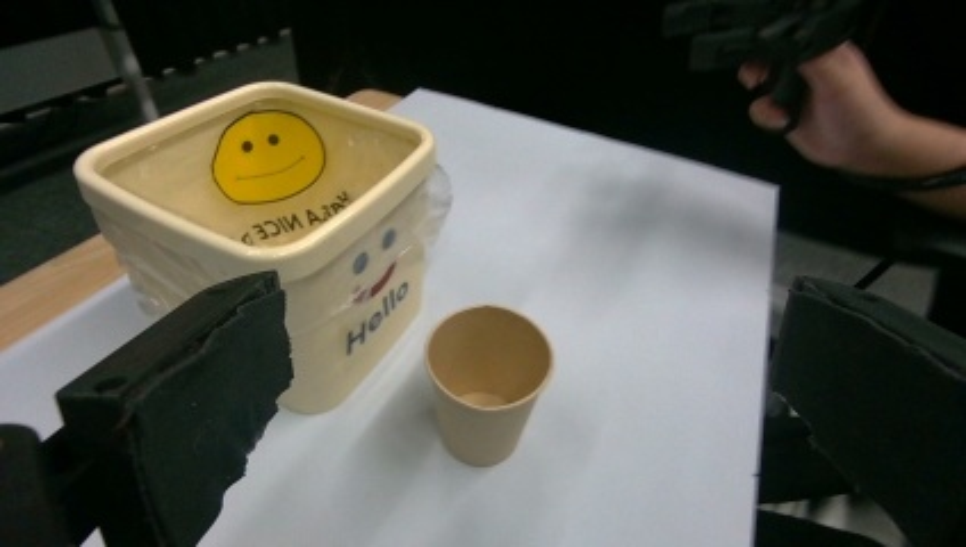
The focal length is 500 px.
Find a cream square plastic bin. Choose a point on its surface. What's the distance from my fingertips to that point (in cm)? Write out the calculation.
Where the fingertips would meet: at (525, 306), depth ~ 11.4 cm
Cream square plastic bin: at (256, 229), depth ~ 39.4 cm
Ahead = object depth - fingertip depth = 39.4 - 11.4 = 28.0 cm
Right of the fingertips ~ -19.1 cm
Down from the fingertips ~ -4.3 cm
Straight-line distance = sqrt(ahead**2 + right**2 + down**2) = sqrt(28.0**2 + (-19.1)**2 + (-4.3)**2) = 34.2 cm
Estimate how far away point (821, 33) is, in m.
0.356
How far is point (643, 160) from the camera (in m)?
0.626
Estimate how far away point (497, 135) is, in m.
0.647
